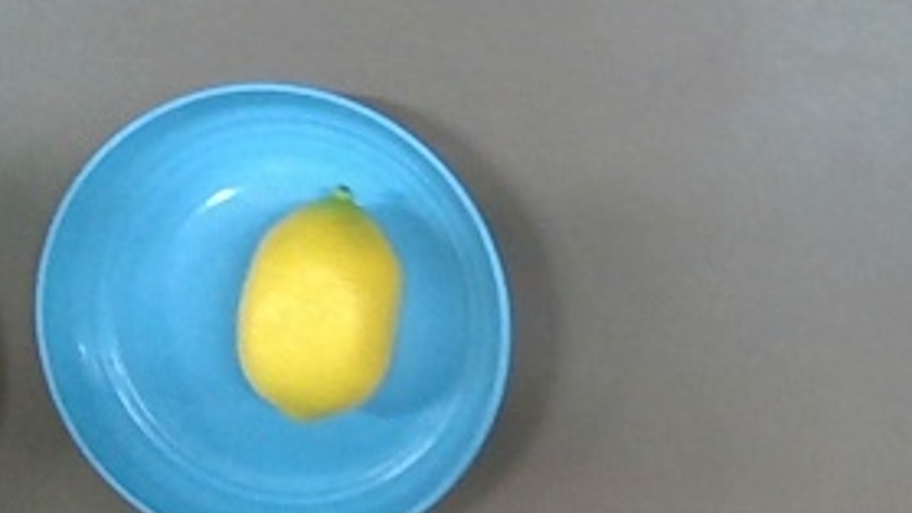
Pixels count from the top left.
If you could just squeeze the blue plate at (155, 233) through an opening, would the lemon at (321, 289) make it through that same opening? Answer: Yes
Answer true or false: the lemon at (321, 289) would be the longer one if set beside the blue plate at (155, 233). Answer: False
